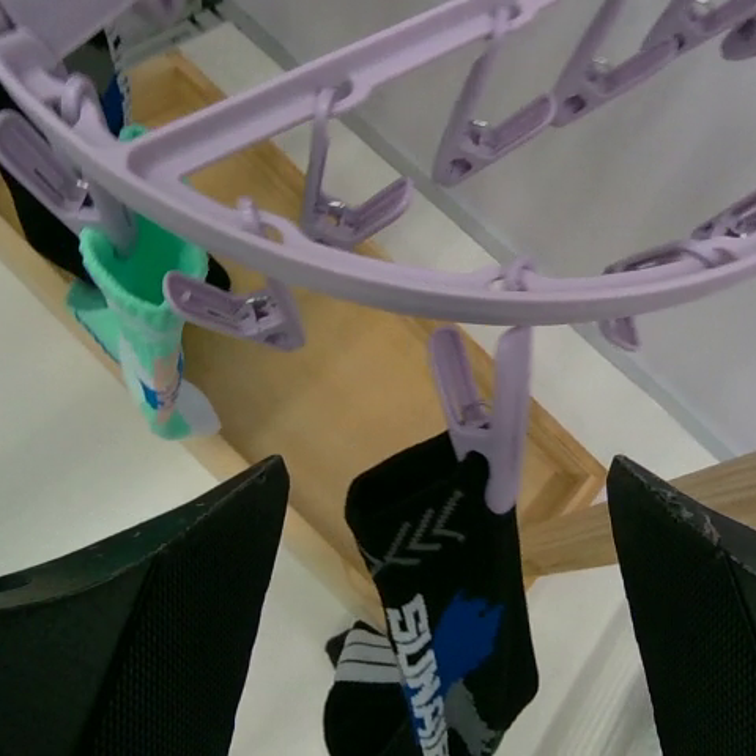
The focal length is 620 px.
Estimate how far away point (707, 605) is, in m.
0.090
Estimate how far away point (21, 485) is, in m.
0.450
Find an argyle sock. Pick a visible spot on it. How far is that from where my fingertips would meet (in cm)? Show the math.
Where the fingertips would meet: pixel (444, 467), depth: about 14.9 cm
Argyle sock: pixel (440, 552), depth: about 20.7 cm
Ahead = object depth - fingertip depth = 20.7 - 14.9 = 5.8 cm
Right of the fingertips: about -0.3 cm
Down from the fingertips: about 3.6 cm
Straight-line distance = sqrt(ahead^2 + right^2 + down^2) = sqrt(5.8^2 + (-0.3)^2 + 3.6^2) = 6.8 cm
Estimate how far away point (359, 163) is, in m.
0.664
